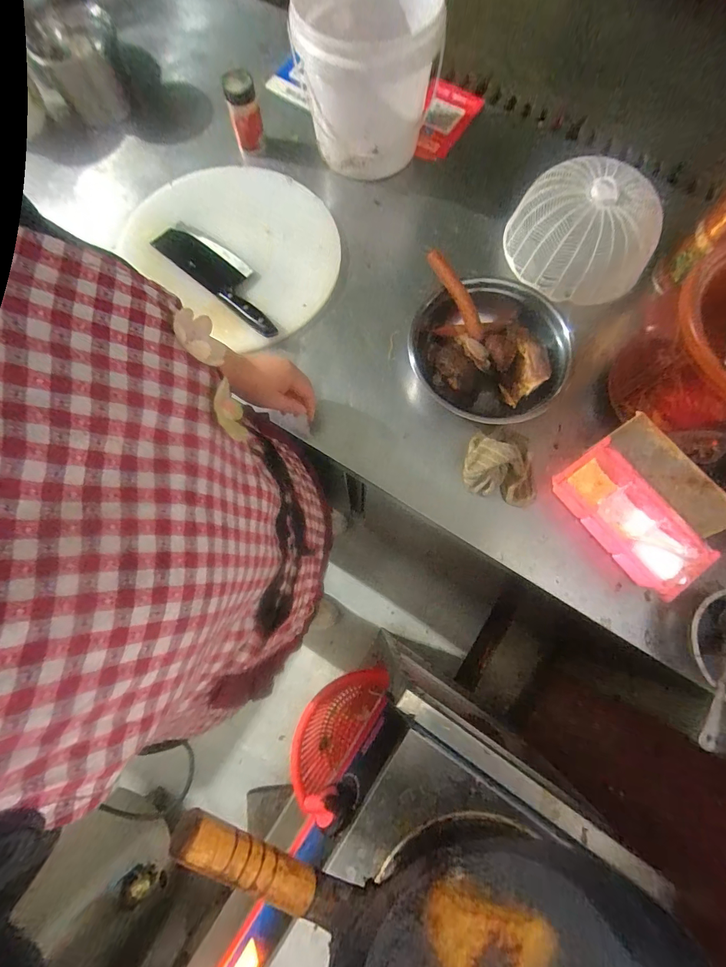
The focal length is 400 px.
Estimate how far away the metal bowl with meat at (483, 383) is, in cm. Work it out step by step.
Endpoints: (408, 351), (572, 351)
True size ≈ 25.8 cm
Size in the image = 572 - 408 = 164 px
Depth = focal length * true size / size in the image = 400 * 25.8 / 164 = 62.9 cm
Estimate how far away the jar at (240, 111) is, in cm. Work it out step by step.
Endpoints: (233, 69), (255, 153)
True size ≈ 16.5 cm
Size in the image = sqrt((255 - 233)^2 + (153 - 69)^2) = 87 px
Depth = focal length * true size / size in the image = 400 * 16.5 / 87 = 75.9 cm
